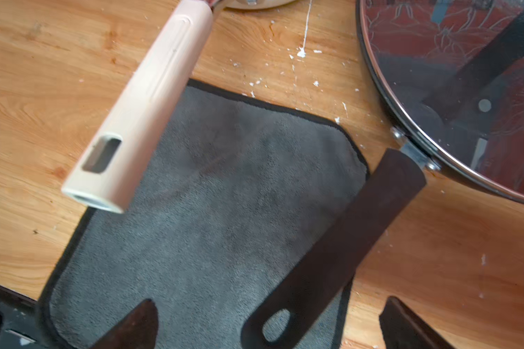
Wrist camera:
the handle at (x=101, y=182) long side: 6.7 inches
the handle at (x=101, y=182) distance to camera: 5.1 inches
depth of the dark grey cloth: 10.4 inches
